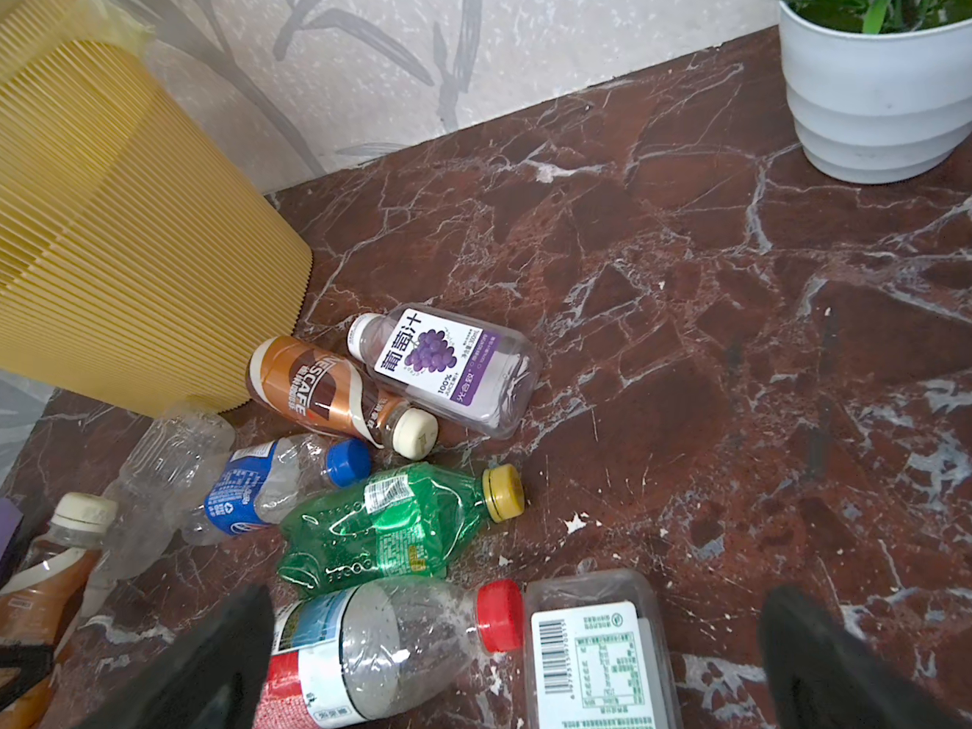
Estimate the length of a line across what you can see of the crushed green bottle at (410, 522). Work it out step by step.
Actual size ≈ 15.2 cm
Opposite edges: (287, 540), (523, 507)
Size in the image = √((523 - 287)² + (540 - 507)²) = 238 px
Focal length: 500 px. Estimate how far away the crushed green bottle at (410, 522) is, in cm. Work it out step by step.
Distance = focal length · actual size / size in the image = 500 · 15.2 / 238 = 31.9 cm
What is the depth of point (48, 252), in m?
0.321
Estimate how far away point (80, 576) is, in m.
0.327
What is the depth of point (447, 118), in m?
0.579
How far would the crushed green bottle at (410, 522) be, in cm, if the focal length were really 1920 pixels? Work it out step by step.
Distance = focal length · actual size / size in the image = 1920 · 15.2 / 238 = 122.6 cm
